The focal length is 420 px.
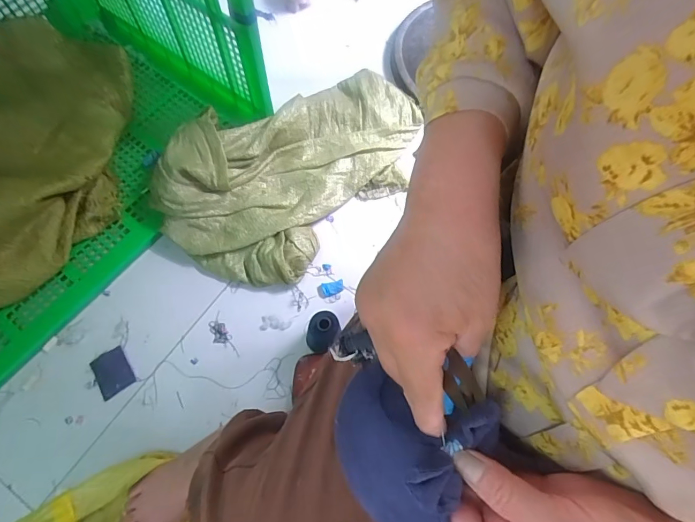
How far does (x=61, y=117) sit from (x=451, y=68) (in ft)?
2.842

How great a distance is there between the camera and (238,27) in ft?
2.398

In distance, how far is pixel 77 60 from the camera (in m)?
0.882

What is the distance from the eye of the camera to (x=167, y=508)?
2.139 feet

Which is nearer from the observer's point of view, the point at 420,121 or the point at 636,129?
the point at 636,129

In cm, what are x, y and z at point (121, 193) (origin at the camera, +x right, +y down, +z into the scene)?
(-47.1, -14.0, 87.7)

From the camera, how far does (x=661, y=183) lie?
0.161 m

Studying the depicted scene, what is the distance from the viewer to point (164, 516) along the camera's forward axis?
2.131 ft

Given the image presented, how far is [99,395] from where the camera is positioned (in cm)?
75.1

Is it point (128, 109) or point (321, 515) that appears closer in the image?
point (321, 515)

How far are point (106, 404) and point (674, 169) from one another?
85.8cm

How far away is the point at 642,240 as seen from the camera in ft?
0.548

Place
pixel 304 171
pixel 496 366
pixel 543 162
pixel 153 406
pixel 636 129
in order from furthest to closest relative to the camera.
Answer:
pixel 304 171 → pixel 153 406 → pixel 496 366 → pixel 543 162 → pixel 636 129

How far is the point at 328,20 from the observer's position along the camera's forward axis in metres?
1.151

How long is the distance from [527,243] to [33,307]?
0.897 m

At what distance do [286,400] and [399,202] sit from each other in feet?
1.519

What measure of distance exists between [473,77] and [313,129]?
0.722 metres

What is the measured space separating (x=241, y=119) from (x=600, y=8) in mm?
931

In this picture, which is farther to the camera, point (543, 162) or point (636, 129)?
point (543, 162)

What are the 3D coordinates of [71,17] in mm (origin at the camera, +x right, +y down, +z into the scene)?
(-635, -559, 966)

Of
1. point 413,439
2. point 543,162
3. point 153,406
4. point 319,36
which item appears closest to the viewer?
point 543,162

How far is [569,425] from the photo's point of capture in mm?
251

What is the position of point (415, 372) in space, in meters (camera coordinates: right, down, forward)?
(0.035, 0.058, 0.218)
